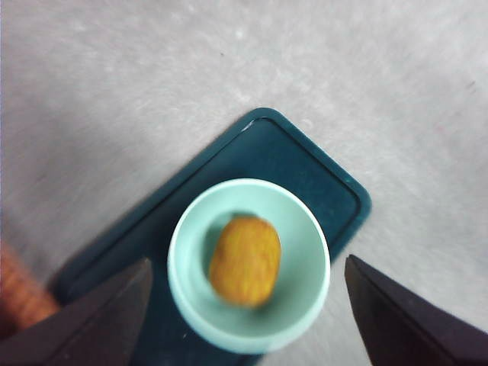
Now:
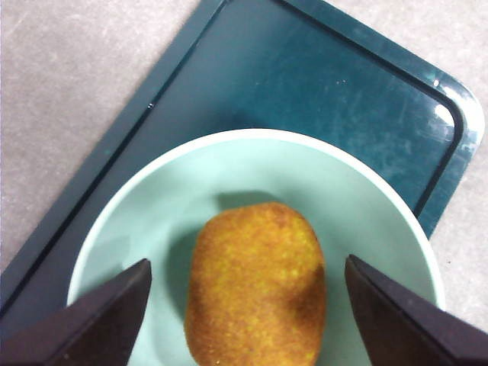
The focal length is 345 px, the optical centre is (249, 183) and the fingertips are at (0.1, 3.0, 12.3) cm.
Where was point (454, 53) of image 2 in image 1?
[363, 172]
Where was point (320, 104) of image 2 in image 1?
[291, 181]
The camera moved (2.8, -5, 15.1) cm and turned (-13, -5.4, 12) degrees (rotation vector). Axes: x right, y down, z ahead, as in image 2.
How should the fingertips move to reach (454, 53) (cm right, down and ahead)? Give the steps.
Match in image 1: (363, 172)
Lens distortion: small
Without the rotation = (363, 172) rotated by (13, 5.4, -12) degrees = (392, 61)
Parallax in x = 392 - 454 = -62 px
Pixels from centre = 392 - 249 = 143 px
Depth = (focal length × move right - pixels from centre × move ahead) / parallax = (345 × 2.8 - 143 × 15.1) / (-62) = (966 - 2159.3) / (-62) = -1193.3 / (-62) = 19.2 cm
Right of the camera = (x - centre x) × depth / focal length = (454 - 249) × 19.2 / 345 = 11.4 cm
Down from the camera = (y - centre y) × depth / focal length = (53 - 183) × 19.2 / 345 = -7.2 cm
From the fingertips = (right, down, depth) - fingertips = (11.4, -7.2, 19.2) - (0.1, 3.0, 12.3) = (11.3, -10.2, 6.9) cm
Would closing now pinch that exact spot? no
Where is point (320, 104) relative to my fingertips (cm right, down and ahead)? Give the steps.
Match in image 1: (291, 181)
Lens distortion: small, but the parallax is too slight for a reliable depth
Depth by eye ≈ 18.4 cm
Right of the camera = (x - centre x) × depth / focal length = (320 - 249) × 18.4 / 345 = 3.8 cm
Down from the camera = (y - centre y) × depth / focal length = (104 - 183) × 18.4 / 345 = -4.2 cm
From the fingertips = (right, down, depth) - fingertips = (3.8, -4.2, 18.4) - (0.1, 3.0, 12.3) = (3.7, -7.2, 6.1) cm
Would closing now pinch that exact spot? no
